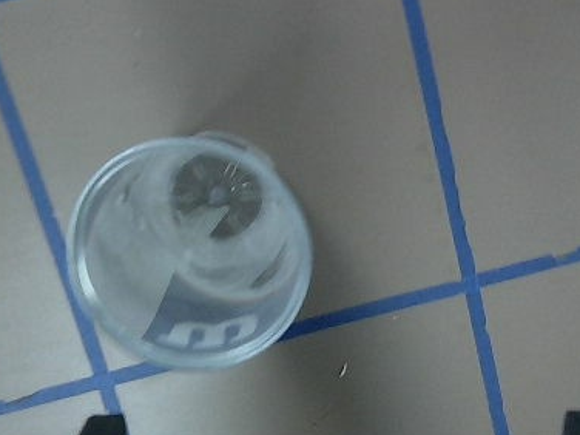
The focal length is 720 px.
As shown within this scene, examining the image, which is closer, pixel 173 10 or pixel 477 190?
pixel 173 10

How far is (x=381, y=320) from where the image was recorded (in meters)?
0.45

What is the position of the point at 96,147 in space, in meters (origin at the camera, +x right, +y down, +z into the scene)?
(-0.113, -0.041, 0.426)

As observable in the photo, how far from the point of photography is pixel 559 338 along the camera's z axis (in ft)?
1.52

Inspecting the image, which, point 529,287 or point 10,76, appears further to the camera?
point 529,287

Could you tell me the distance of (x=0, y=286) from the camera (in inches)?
17.17

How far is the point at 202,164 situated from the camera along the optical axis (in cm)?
43.1

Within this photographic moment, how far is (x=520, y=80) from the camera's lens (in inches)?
17.13

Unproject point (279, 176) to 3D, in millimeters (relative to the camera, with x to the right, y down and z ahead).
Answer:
(-6, -24, 435)

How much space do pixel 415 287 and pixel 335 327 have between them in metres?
0.06

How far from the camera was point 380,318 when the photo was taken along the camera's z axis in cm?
45.3

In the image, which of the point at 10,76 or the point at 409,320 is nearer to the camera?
the point at 10,76

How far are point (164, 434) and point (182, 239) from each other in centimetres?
12.8

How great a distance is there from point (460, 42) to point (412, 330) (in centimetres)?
17.8

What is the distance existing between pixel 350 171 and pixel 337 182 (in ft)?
0.04

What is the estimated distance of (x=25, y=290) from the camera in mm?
437

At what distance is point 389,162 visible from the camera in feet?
1.44

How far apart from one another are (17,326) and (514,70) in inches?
13.30

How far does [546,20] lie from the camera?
43.0 cm

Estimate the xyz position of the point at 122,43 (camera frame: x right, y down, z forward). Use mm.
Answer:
(-95, -99, 418)

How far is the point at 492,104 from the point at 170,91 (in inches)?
7.53
